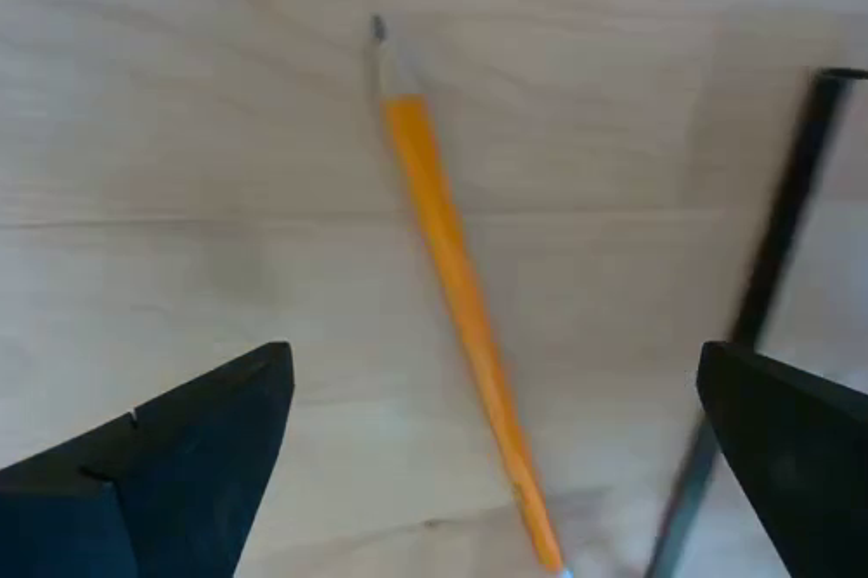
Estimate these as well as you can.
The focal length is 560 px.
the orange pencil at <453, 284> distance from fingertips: 0.029 metres.
